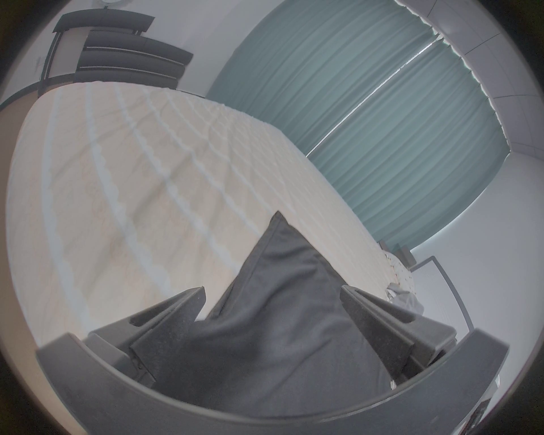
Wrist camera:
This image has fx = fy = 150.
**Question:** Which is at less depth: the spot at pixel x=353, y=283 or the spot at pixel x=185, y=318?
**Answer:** The spot at pixel x=185, y=318.

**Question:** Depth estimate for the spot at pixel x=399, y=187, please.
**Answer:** ~1225 mm.

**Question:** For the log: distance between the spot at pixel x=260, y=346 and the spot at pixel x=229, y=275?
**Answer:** ~88 mm.

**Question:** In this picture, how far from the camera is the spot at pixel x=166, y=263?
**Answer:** ~125 mm.

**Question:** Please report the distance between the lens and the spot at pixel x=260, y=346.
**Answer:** ~125 mm.

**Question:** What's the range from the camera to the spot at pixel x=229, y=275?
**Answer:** ~167 mm.

